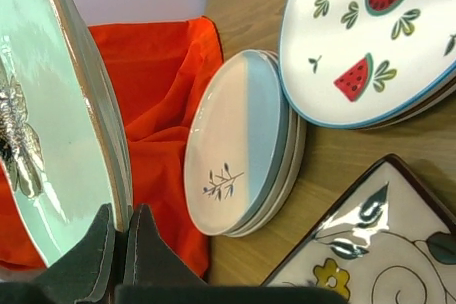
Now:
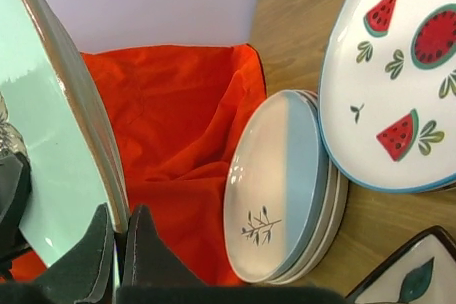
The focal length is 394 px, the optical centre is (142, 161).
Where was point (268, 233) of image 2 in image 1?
[230, 187]
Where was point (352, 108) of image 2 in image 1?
[310, 60]
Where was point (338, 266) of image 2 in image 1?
[298, 210]
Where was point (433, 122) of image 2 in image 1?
[386, 62]
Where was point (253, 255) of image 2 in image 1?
[215, 210]
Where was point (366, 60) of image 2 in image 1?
[323, 15]
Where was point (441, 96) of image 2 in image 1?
[393, 38]
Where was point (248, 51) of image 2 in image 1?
[204, 22]
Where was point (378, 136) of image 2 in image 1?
[335, 82]
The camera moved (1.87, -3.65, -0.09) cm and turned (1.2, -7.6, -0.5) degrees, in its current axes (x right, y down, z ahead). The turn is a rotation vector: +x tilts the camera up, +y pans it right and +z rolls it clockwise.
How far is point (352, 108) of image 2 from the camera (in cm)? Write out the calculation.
Same point in image 1: (310, 60)
Lens distortion: small
With the camera's turn undone = (310, 60) rotated by (-1.2, 7.6, 0.5) degrees = (376, 64)
Shift in y = 64 − 108 = -44 px
Pixels from centre = 64 − 161 = -97 px
Depth = (focal length × move down − pixels from centre × move ahead) / shift = (394 × (-3.65) − (-97) × (-0.09)) / (-44) = (-1438.1 − 8.73) / (-44) = -1446.83 / (-44) = 32.9 cm
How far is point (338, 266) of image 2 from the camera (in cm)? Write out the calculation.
Same point in image 1: (298, 210)
Lens distortion: small
With the camera's turn undone = (298, 210) rotated by (-1.2, 7.6, 0.5) degrees = (362, 224)
Shift in y = 224 − 266 = -42 px
Pixels from centre = 224 − 161 = 63 px
Depth = (focal length × move down − pixels from centre × move ahead) / shift = (394 × (-3.65) − 63 × (-0.09)) / (-42) = (-1438.1 − (-5.67)) / (-42) = -1432.43 / (-42) = 34.1 cm
